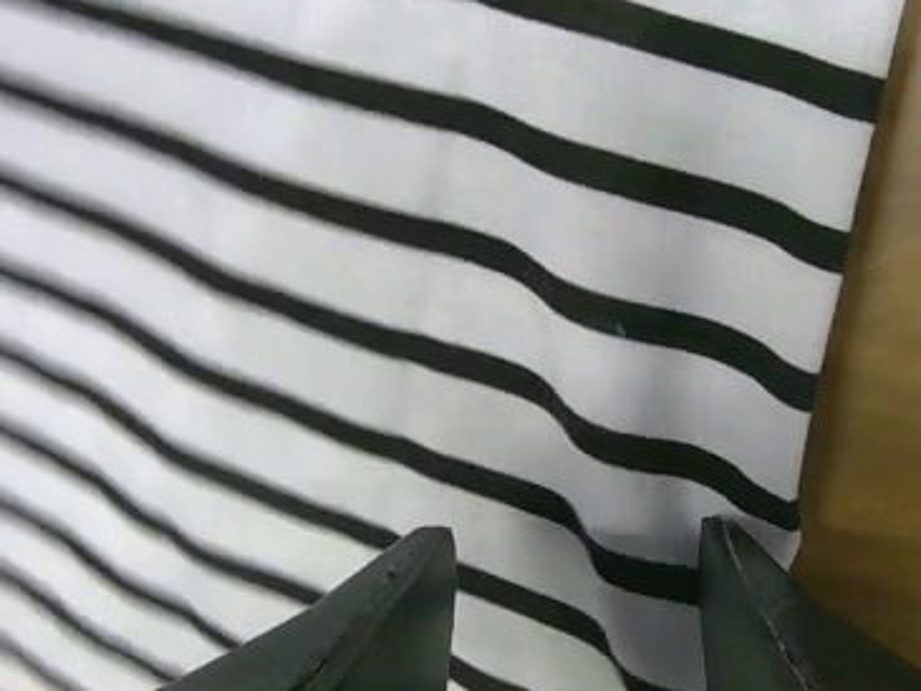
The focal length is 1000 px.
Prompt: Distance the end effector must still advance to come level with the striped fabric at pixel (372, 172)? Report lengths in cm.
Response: Something like 5.3 centimetres.

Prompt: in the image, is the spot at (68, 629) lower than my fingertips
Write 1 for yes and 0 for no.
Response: 1.

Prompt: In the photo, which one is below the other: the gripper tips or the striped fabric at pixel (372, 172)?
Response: In the photo, the gripper tips are below the striped fabric at pixel (372, 172).

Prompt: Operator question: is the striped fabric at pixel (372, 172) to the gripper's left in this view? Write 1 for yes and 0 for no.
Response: 1

